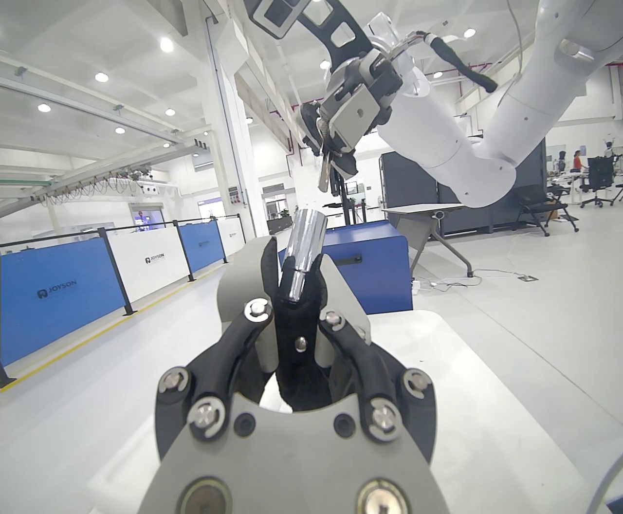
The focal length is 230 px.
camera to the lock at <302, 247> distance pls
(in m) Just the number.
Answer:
0.12
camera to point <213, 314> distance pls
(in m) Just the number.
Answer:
2.59
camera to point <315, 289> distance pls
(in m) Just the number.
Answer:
0.11
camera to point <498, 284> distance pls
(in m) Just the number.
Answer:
2.02
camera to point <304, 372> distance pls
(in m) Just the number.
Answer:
0.10
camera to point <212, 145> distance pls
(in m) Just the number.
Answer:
5.32
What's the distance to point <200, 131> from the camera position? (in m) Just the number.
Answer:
5.26
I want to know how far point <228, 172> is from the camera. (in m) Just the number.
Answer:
5.61
